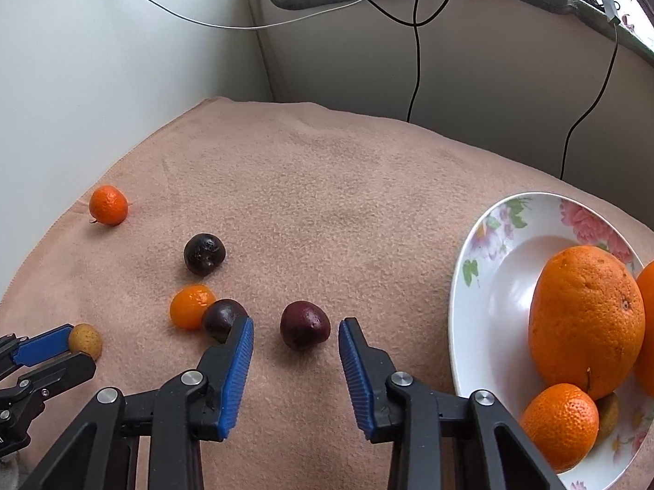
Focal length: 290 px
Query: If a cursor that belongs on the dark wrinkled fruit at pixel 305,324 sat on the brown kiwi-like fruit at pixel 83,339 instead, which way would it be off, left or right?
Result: left
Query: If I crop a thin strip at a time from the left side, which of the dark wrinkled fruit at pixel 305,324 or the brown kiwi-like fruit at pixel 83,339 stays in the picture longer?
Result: the dark wrinkled fruit
